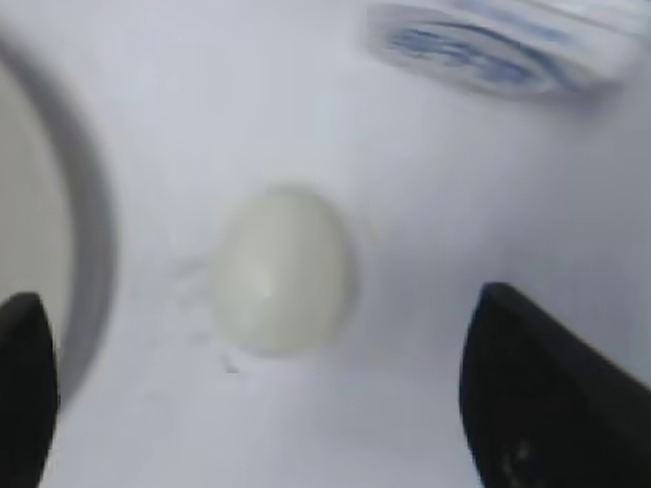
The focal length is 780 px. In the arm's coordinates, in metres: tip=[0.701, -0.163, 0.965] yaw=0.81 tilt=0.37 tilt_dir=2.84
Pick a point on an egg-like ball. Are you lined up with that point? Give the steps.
Egg-like ball: pixel (284, 270)
Going straight down, the gripper lands at: (332, 210)
Gap right in the image ≈ -0.018 m
Gap up in the image ≈ -0.023 m
Image right, in the arm's axes = (cos(yaw), sin(yaw)) = (cos(0.81), sin(0.81)) = (0.689, 0.724)
Image up, in the arm's axes = (-sin(yaw), cos(yaw)) = (-0.724, 0.689)
Move = gap right × image right + gap up × image up = -0.018 × (0.689, 0.724) + (-0.023) × (-0.724, 0.689) = (0.004, -0.029) m
Goal = tip + move = (0.701, -0.163) + (0.004, -0.029) = (0.705, -0.192) m
Length of the move = √(0.004² + (-0.029)²) = 0.029 m
Lined up (within 0.02 m)? 0.029 ≥ 0.02, so no
